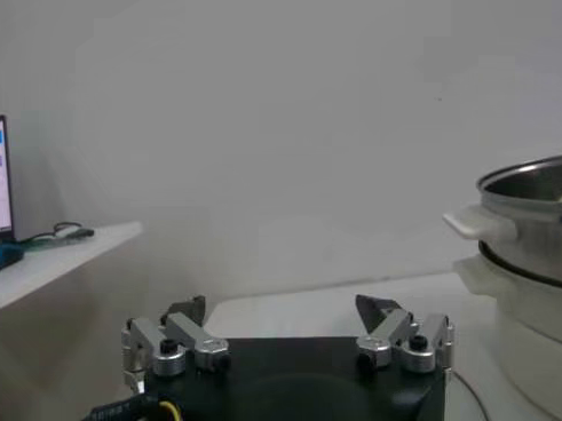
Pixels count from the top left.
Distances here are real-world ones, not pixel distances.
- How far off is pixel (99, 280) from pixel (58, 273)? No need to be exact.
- About 396 millimeters apart.
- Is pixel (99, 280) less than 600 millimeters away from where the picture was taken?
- No.
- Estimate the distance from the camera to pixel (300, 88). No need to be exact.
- I'd say 700 millimeters.
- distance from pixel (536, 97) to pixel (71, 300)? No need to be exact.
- I'd say 1021 millimeters.
